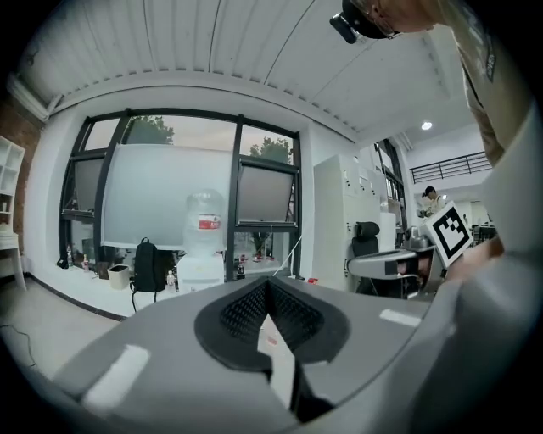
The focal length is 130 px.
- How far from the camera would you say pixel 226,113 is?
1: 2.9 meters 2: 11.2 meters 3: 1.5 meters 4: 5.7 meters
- 3
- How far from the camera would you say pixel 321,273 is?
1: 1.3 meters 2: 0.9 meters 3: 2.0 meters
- 1
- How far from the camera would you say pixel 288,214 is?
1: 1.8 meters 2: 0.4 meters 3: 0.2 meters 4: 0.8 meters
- 1
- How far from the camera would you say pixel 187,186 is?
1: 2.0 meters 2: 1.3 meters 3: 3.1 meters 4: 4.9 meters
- 2
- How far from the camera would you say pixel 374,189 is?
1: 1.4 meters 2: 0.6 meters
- 1
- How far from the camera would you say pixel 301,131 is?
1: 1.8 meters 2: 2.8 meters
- 1
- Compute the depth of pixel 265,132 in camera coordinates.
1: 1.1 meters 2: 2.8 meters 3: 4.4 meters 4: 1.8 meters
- 4
